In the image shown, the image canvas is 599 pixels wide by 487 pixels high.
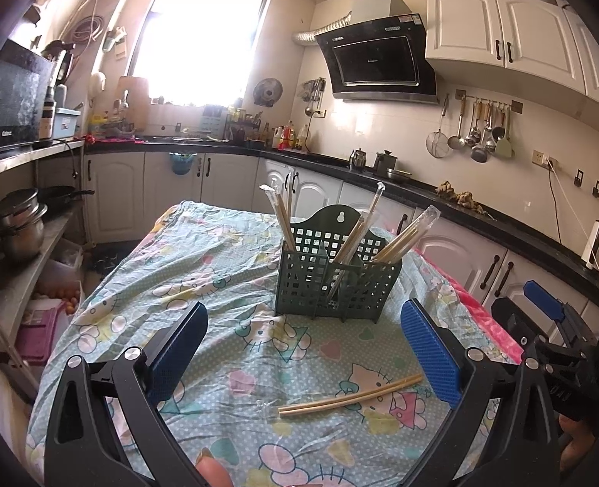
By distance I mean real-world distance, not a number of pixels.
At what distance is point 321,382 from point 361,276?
0.16 metres

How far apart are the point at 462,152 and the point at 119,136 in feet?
6.94

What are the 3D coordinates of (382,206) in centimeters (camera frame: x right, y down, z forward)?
(34.1, -15.1, 92.8)

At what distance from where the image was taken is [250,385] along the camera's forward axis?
0.722ft

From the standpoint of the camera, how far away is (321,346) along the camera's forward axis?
0.29 metres

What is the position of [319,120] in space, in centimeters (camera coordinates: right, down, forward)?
(17.9, -108.2, 189.0)

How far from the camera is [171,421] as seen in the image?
15.2 cm

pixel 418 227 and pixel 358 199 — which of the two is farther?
pixel 358 199

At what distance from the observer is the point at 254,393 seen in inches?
8.33

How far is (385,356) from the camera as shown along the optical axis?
289 millimetres

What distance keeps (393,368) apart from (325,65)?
234.8 centimetres

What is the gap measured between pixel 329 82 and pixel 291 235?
2035 mm

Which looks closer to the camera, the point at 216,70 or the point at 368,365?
the point at 368,365

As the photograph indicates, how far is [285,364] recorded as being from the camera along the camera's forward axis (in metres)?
0.26

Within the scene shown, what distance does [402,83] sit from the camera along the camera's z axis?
113.4cm

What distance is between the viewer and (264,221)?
696mm

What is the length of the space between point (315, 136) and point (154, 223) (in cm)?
149.1

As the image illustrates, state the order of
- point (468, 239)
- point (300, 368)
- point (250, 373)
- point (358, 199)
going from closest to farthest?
point (250, 373) → point (300, 368) → point (468, 239) → point (358, 199)

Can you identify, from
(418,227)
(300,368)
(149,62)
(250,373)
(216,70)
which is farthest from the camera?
(216,70)

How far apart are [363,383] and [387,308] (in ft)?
0.60

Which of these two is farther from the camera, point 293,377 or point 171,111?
point 171,111

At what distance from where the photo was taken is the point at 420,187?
127.8 cm

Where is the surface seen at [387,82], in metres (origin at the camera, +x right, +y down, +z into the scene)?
(0.570, -1.044, 1.210)
